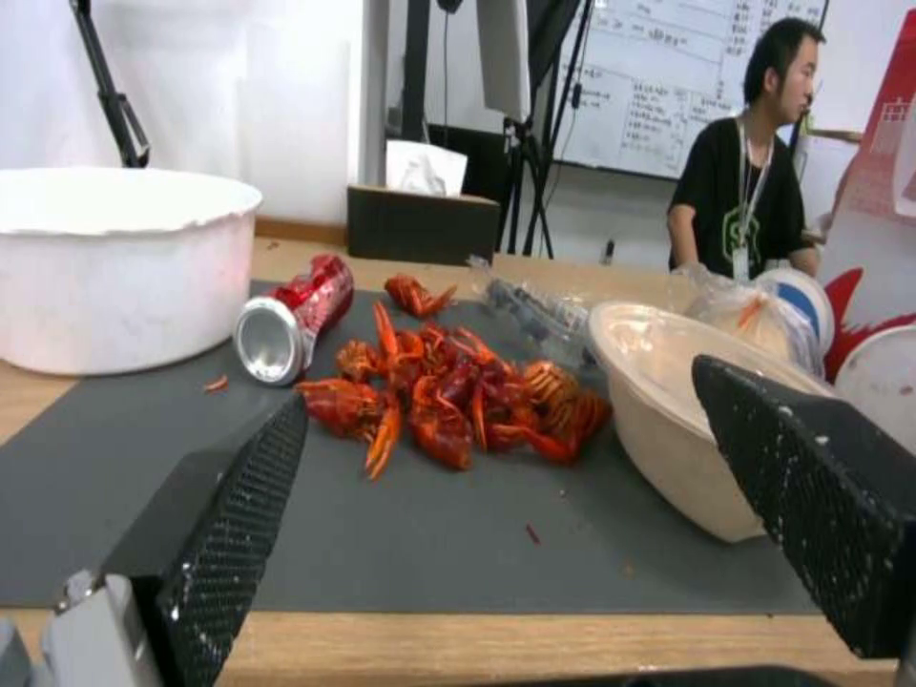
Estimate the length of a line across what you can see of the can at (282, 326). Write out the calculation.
Actual size ≈ 12.5 cm
Opposite edges: (251, 373), (332, 255)
Size in pixels = √((332 - 251)² + (373 - 255)²) = 143 px
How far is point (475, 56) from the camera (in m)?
2.415
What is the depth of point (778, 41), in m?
1.550
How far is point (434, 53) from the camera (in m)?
2.426
